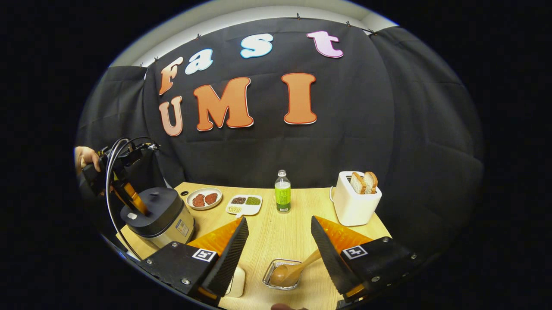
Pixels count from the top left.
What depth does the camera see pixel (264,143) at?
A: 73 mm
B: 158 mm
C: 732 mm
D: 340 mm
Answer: C: 732 mm
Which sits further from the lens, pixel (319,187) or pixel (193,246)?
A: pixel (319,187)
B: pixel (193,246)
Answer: A: pixel (319,187)
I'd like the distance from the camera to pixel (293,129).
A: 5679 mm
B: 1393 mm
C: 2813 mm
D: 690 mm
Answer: D: 690 mm
